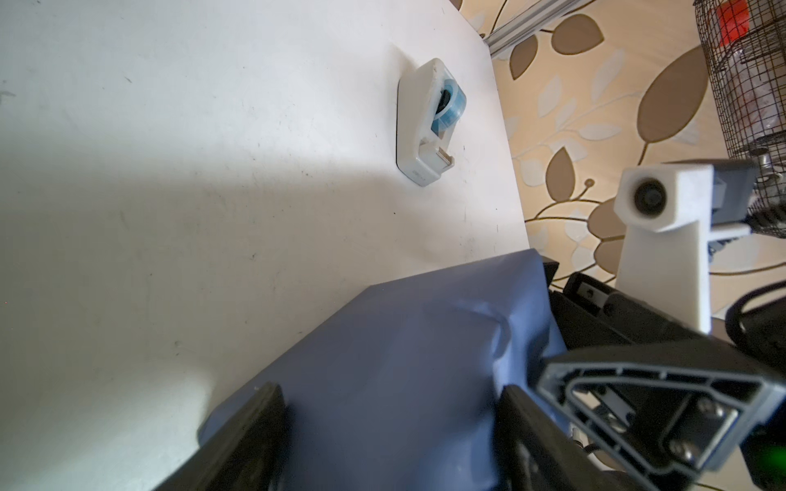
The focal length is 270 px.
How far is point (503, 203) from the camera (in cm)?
51.6
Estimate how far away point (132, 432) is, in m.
0.115
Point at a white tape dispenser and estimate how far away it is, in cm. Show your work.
Location: (432, 99)
Endpoints: (397, 121), (455, 123)
Size in pixels = sqrt((455 - 397)**2 + (123 - 121)**2) = 58 px
True size ~ 6.1 cm
Depth = focal length * true size / size in pixels = 270 * 6.1 / 58 = 28.4 cm
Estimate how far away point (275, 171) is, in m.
0.181
